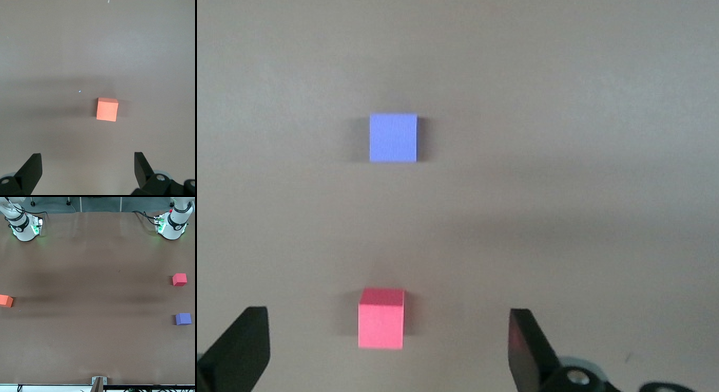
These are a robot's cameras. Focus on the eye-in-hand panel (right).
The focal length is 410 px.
distance from camera to the pinkish-red cube at column 380, row 318	0.558 metres
the pinkish-red cube at column 380, row 318 span across	0.063 metres
